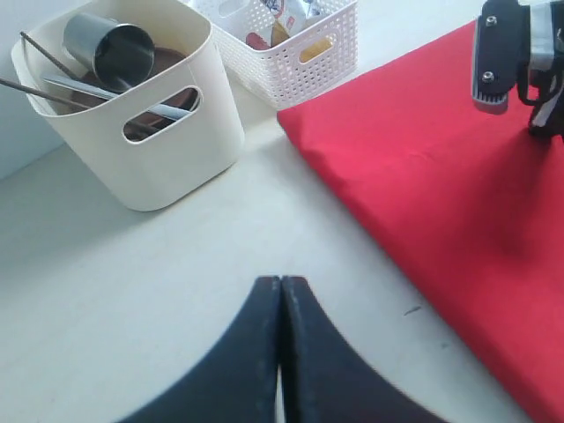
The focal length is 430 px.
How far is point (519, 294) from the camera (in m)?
0.310
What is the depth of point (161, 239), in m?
0.434
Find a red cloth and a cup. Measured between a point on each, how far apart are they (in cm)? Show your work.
Red cloth: pixel (449, 184), depth ≈ 38.8 cm
Cup: pixel (116, 50), depth ≈ 48.0 cm
Difference across the image ≈ 36.2 cm
Depth difference = 48.0 - 38.8 = 9.2 cm
Straight-line distance = sqrt(difference across the image^2 + depth difference^2) = sqrt(36.2^2 + 9.2^2) = 37.4 cm
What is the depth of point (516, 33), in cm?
28.4
